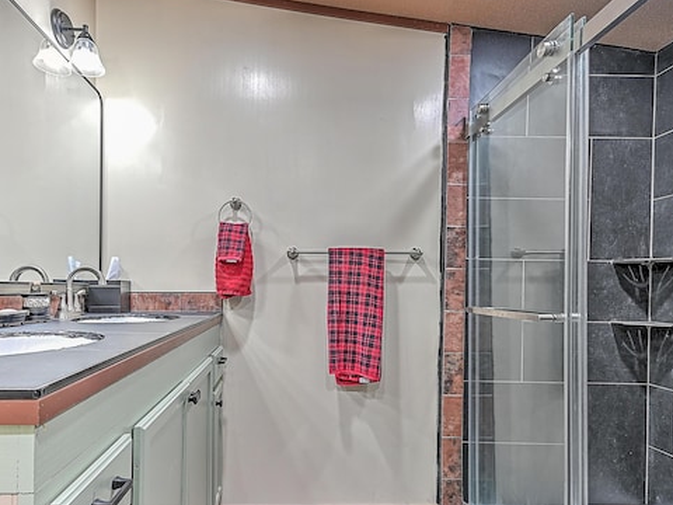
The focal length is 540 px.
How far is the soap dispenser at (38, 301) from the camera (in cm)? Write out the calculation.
Edges: (36, 282), (36, 319)
Actual size: about 12.5 cm
Size in pixels = 319 - 282 = 37 px
Depth = focal length * actual size / size in pixels = 540 * 12.5 / 37 = 182.4 cm
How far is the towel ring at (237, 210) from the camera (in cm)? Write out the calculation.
Edges: (218, 212), (252, 212)
Actual size: about 15.2 cm
Size in pixels = 252 - 218 = 34 px
Depth = focal length * actual size / size in pixels = 540 * 15.2 / 34 = 241.4 cm
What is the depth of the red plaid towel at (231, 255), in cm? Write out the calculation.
Edges: (234, 221), (234, 297)
Actual size: about 32.1 cm
Size in pixels = 297 - 221 = 76 px
Depth = focal length * actual size / size in pixels = 540 * 32.1 / 76 = 228.1 cm
